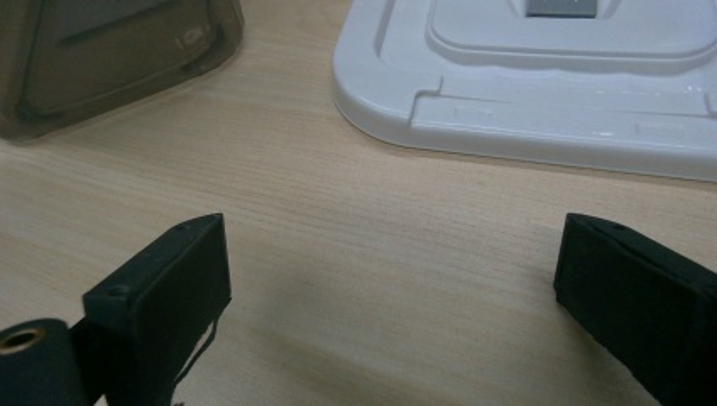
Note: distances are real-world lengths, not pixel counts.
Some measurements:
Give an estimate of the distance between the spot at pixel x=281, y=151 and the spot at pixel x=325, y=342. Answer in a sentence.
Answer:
Taking depth into account, the spot at pixel x=281, y=151 and the spot at pixel x=325, y=342 are 2.9 inches apart.
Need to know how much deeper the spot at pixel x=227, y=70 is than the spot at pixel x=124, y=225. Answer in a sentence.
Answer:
Relative to the camera, the spot at pixel x=227, y=70 is deeper than the spot at pixel x=124, y=225 by 1.5 inches.
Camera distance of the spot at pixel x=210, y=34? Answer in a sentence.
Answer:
The distance between the lens and the spot at pixel x=210, y=34 is 7.0 inches.
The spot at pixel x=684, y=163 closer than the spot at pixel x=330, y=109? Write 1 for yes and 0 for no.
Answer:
1
